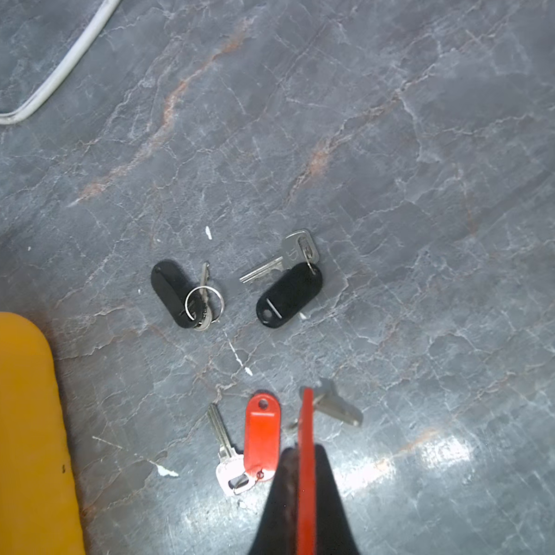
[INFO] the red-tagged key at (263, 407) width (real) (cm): 2.2
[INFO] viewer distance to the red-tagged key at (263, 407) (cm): 19.7
